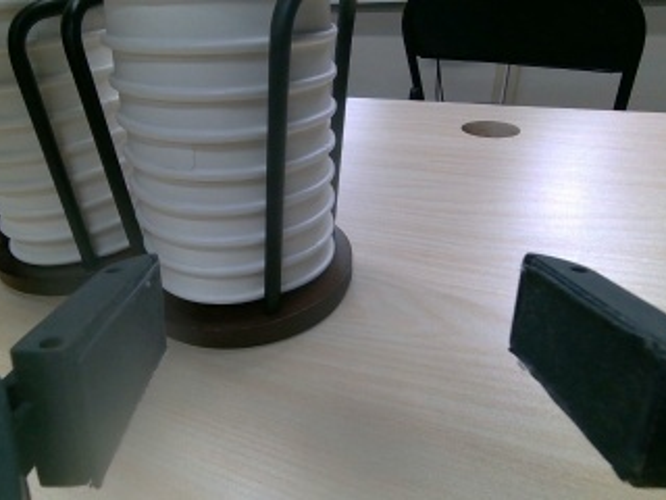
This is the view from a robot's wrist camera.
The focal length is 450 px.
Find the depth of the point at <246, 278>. Roughly 178 millimeters.
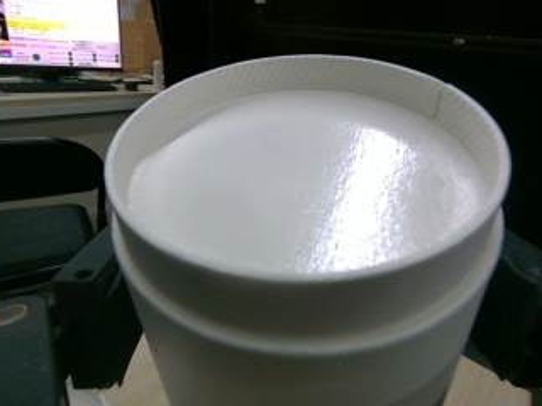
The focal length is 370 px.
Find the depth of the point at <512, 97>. Roughly 947 millimeters.
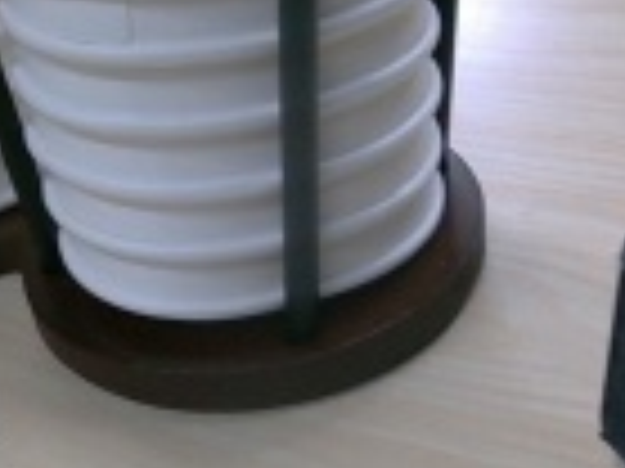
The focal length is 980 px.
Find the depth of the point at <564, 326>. Roughly 205 millimeters.
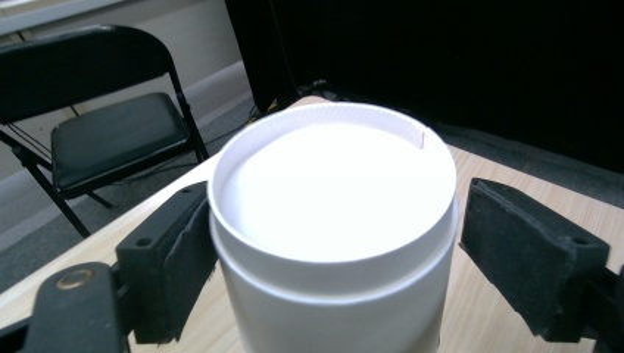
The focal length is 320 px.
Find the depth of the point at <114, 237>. Roughly 396 millimeters.
